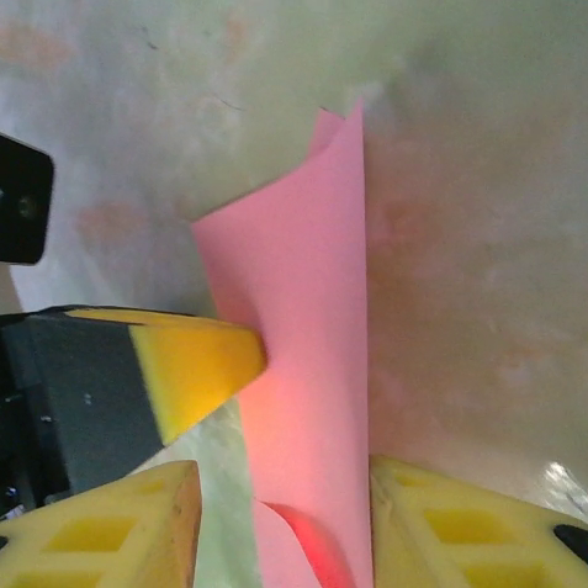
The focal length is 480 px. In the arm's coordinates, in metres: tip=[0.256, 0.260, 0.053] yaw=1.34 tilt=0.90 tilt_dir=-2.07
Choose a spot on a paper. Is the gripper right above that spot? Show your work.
Paper: pixel (281, 249)
Spot straight below the gripper: (408, 412)
Error right in the picture ≈ -0.044 m
Error up in the picture ≈ 0.037 m
Picture right, in the arm's axes = (cos(yaw), sin(yaw)) = (cos(1.34), sin(1.34)) = (0.229, 0.973)
Picture up, in the arm's axes = (-sin(yaw), cos(yaw)) = (-0.973, 0.229)
Move = error right × picture right + error up × picture up = -0.044 × (0.229, 0.973) + 0.037 × (-0.973, 0.229) = (-0.046, -0.034) m
Target = tip + move = (0.256, 0.260) + (-0.046, -0.034) = (0.210, 0.226) m
Distance to move = √((-0.046)² + (-0.034)²) = 0.057 m
Lined up (within 0.02 m)? 0.057 ≥ 0.02, so no
